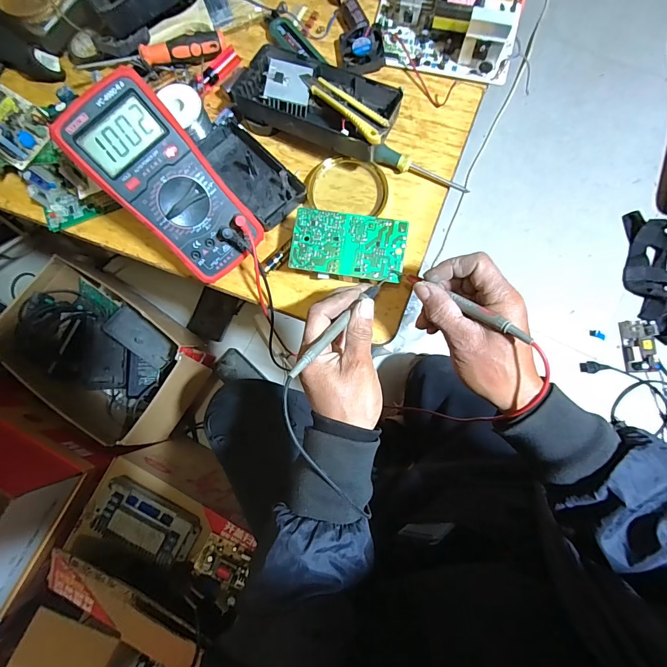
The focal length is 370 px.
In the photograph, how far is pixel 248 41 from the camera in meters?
0.45

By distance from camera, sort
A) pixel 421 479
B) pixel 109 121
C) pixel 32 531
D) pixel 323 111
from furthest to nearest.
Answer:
1. pixel 32 531
2. pixel 421 479
3. pixel 323 111
4. pixel 109 121

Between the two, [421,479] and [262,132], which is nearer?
[262,132]

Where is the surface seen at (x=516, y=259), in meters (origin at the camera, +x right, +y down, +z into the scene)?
(0.474, -0.191, 0.958)

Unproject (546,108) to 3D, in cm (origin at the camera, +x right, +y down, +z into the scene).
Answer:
(56.0, -59.2, 97.4)

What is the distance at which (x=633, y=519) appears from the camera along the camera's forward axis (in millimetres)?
282

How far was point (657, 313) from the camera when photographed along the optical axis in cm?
88.0

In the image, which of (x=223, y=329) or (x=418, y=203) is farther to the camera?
(x=223, y=329)

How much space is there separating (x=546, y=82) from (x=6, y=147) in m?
1.19

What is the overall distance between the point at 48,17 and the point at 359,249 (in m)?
0.45

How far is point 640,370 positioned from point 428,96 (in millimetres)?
841

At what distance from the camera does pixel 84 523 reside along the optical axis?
2.046 ft

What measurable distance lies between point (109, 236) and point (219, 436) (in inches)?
11.69

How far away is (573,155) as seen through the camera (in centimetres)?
95.6

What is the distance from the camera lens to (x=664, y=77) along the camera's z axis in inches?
38.54

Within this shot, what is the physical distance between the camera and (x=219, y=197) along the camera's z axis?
1.191 ft

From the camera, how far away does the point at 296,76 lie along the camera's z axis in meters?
0.40

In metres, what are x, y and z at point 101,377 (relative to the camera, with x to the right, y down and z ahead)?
(-0.513, 0.097, 0.819)

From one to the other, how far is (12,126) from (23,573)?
0.68m

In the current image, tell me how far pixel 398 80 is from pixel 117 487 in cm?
72.5

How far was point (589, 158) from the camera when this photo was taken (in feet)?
3.12

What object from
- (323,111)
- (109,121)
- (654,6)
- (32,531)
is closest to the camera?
(109,121)
